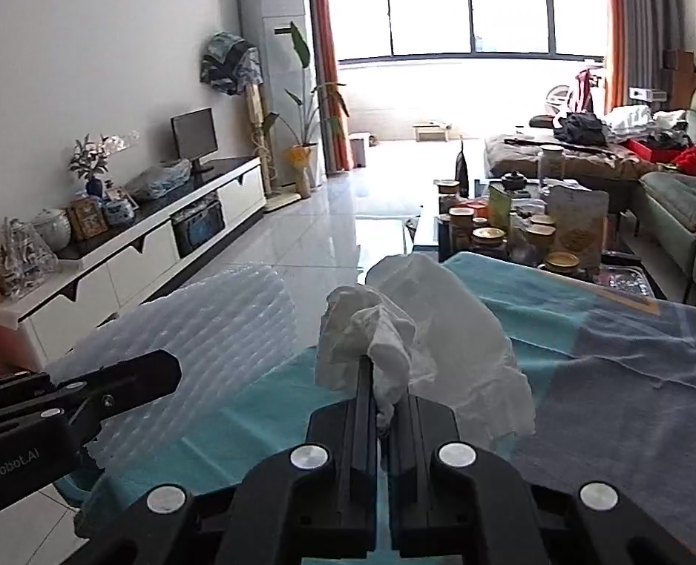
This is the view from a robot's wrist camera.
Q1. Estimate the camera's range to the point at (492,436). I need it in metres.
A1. 0.13 meters

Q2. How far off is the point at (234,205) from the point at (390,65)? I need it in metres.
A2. 3.11 meters

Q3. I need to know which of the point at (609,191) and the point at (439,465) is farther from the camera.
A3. the point at (609,191)

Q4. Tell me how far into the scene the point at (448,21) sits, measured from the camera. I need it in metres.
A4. 4.43 meters

